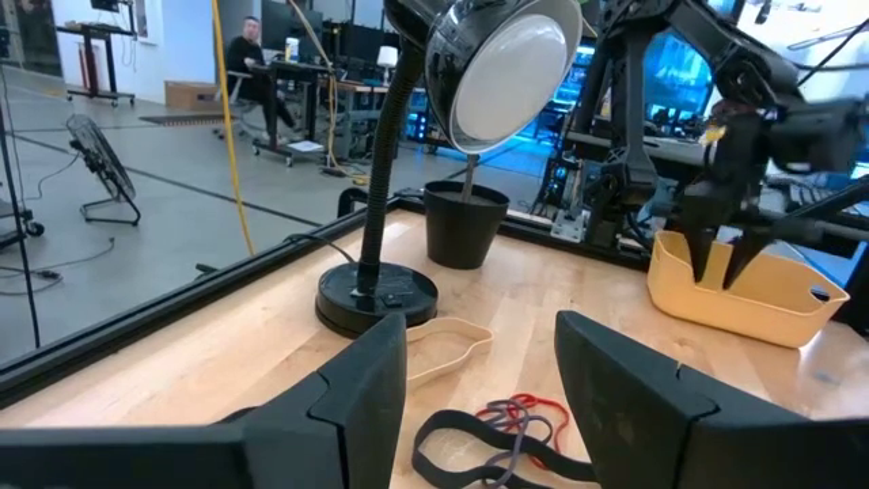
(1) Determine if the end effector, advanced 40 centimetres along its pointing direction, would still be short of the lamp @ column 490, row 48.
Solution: No
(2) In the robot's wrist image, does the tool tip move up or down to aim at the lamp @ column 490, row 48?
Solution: Up
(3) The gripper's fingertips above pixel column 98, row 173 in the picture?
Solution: No
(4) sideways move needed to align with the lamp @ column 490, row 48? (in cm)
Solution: Right: 2 centimetres
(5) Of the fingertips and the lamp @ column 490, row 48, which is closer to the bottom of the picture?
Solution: The fingertips
